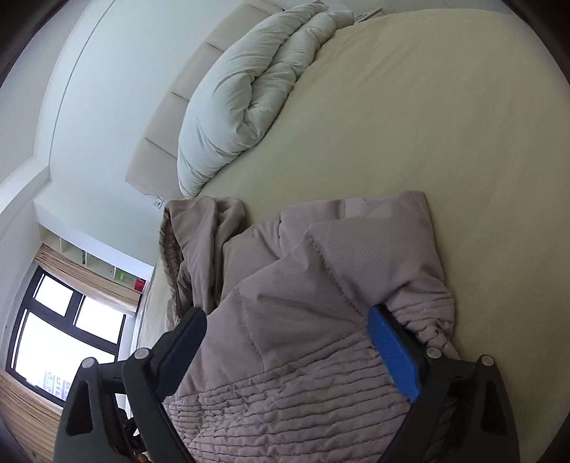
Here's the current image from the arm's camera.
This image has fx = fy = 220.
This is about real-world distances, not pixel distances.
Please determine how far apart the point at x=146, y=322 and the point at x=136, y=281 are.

It's about 182.4 cm.

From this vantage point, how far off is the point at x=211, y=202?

Approximately 32.5 cm.

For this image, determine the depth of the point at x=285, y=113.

About 44.3 cm from the camera.

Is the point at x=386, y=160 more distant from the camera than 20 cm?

no

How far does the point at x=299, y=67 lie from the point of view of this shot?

The point at x=299, y=67 sits about 50.6 cm away.

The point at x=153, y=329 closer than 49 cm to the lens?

no

